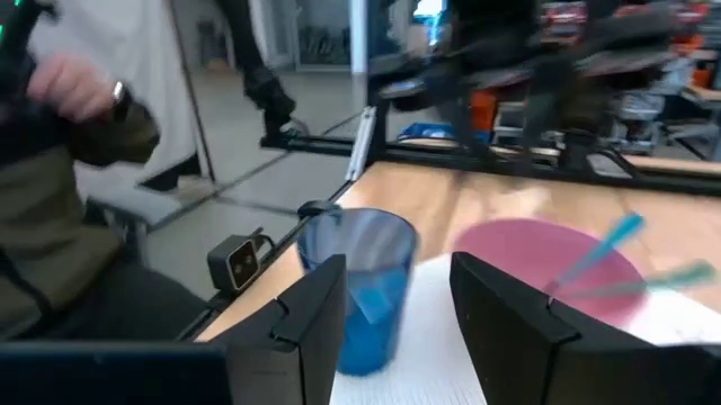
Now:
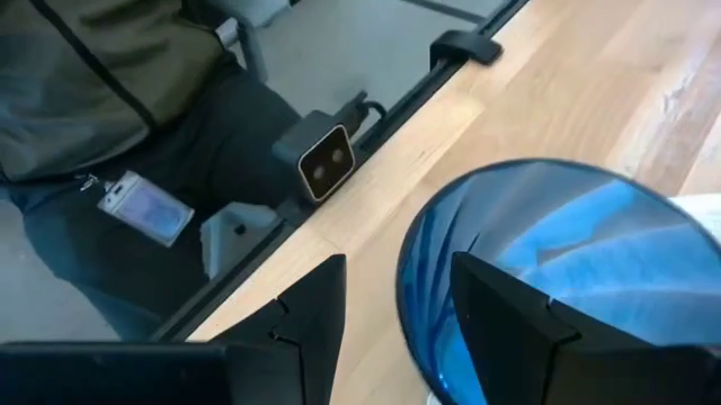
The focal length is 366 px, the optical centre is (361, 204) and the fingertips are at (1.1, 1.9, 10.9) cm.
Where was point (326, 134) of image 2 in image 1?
[242, 243]
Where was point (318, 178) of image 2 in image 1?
[238, 273]
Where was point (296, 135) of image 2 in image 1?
[222, 246]
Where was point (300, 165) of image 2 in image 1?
[228, 260]
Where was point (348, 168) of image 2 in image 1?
[255, 270]
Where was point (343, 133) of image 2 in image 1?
[251, 245]
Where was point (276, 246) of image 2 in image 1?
[209, 323]
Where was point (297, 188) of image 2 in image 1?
[224, 280]
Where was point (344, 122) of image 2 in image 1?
[251, 238]
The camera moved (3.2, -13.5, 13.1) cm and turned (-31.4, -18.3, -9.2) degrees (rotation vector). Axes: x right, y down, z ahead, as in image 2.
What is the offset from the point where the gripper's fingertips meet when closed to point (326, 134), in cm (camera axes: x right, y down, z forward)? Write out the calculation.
Match in image 1: (242, 243)
Lens distortion: small
With the camera's turn undone = (242, 243) rotated by (31.4, 18.3, 9.2) degrees = (372, 22)
Disparity in y = 22 - 134 = -112 px
Pixels from centre = 22 - 204 = -182 px
Depth = (focal length * move down - pixels from centre * move ahead) / disparity = (366 * (-13.5) - (-182) * 13.1) / (-112) = (-4941 - (-2384.2)) / (-112) = -2556.8 / (-112) = 22.8 cm
Right of the camera = (x - centre x) * depth / focal length = (326 - 361) * 22.8 / 366 = -2.2 cm
Down from the camera = (y - centre y) * depth / focal length = (134 - 204) * 22.8 / 366 = -4.4 cm
From the fingertips = (right, down, depth) - fingertips = (-2.2, -4.4, 22.8) - (1.1, 1.9, 10.9) = (-3.3, -6.3, 11.9) cm
Between the fingers? no
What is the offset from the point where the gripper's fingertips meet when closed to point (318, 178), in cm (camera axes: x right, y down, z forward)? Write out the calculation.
Match in image 1: (238, 273)
Lens distortion: small
With the camera's turn undone = (238, 273) rotated by (31.4, 18.3, 9.2) degrees = (365, 55)
Disparity in y = 55 - 178 = -123 px
Pixels from centre = 55 - 204 = -149 px
Depth = (focal length * move down - pixels from centre * move ahead) / disparity = (366 * (-13.5) - (-149) * 13.1) / (-123) = (-4941 - (-1951.9)) / (-123) = -2989.1 / (-123) = 24.3 cm
Right of the camera = (x - centre x) * depth / focal length = (318 - 361) * 24.3 / 366 = -2.9 cm
Down from the camera = (y - centre y) * depth / focal length = (178 - 204) * 24.3 / 366 = -1.7 cm
From the fingertips = (right, down, depth) - fingertips = (-2.9, -1.7, 24.3) - (1.1, 1.9, 10.9) = (-4.0, -3.6, 13.4) cm
Between the fingers? no
